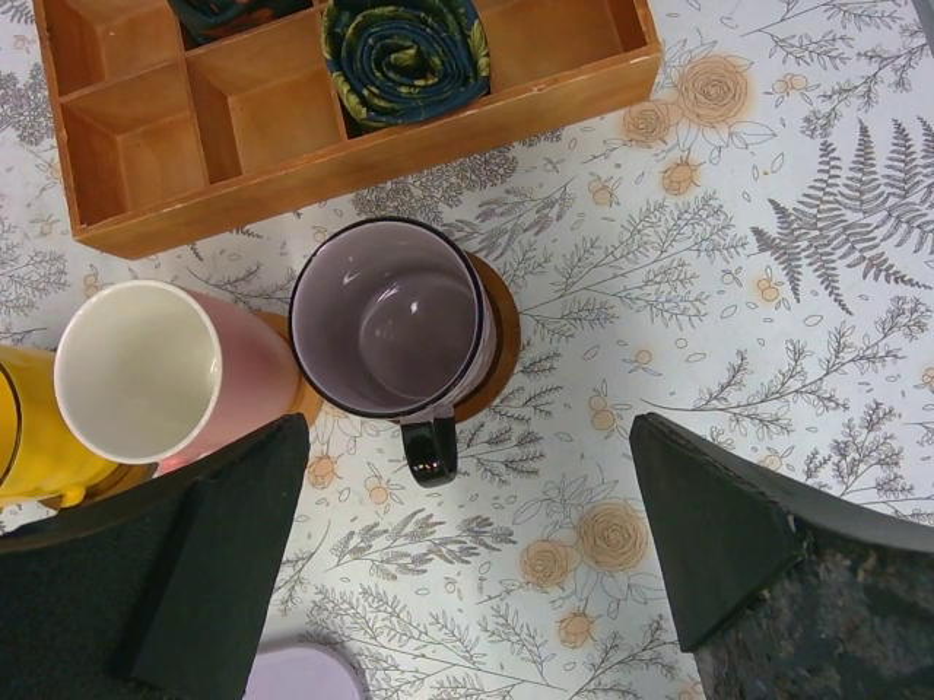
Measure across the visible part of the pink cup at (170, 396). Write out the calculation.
Physical size ≈ 7.7 cm
Endpoints: (151, 463), (200, 293)
Apparent size = sqrt((200 - 151)^2 + (463 - 293)^2) = 177 px
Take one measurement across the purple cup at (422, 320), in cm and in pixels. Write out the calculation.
Physical size ≈ 8.4 cm
Endpoints: (343, 410), (472, 266)
Apparent size = sqrt((472 - 343)^2 + (410 - 266)^2) = 193 px
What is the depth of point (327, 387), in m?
0.256
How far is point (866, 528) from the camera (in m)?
0.073
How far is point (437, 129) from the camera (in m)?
0.307
